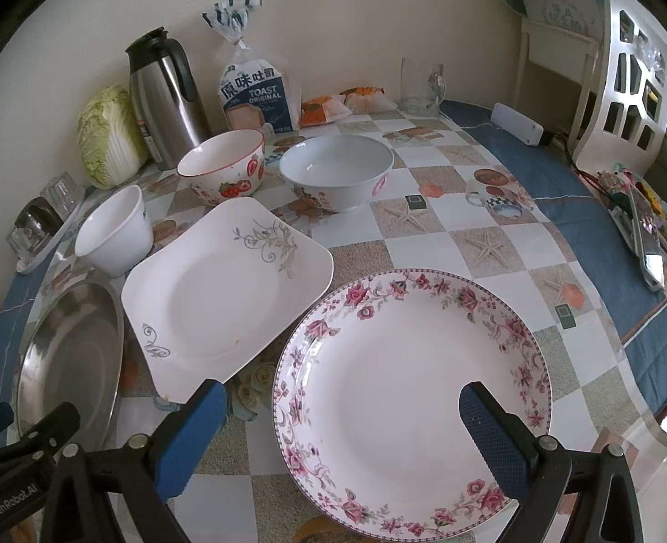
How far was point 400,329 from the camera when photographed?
7.76 inches

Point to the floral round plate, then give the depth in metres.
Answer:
(409, 389), 0.170 metres

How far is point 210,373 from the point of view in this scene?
0.575 feet

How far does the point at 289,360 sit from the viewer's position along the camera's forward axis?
16.8 centimetres

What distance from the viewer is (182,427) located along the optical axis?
66 millimetres

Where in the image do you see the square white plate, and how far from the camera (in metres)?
(226, 293), 0.234 metres

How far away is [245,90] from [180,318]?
0.38 m

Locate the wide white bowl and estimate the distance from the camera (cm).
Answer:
(336, 169), 29.9 cm

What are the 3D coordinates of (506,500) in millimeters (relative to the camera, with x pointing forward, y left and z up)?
(96, -99, -127)

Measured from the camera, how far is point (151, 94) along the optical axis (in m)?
0.33

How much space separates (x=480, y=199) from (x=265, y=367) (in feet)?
0.96

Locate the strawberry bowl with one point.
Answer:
(224, 167)

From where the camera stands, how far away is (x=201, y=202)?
0.34 metres

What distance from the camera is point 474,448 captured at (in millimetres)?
136

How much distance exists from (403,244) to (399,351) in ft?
0.36

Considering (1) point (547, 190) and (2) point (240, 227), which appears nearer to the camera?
(2) point (240, 227)

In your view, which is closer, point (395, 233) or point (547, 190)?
point (395, 233)

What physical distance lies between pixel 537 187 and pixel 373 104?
1.087 ft

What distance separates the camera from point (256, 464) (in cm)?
14.9

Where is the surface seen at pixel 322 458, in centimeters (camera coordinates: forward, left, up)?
(14.1, 0.7, -11.1)
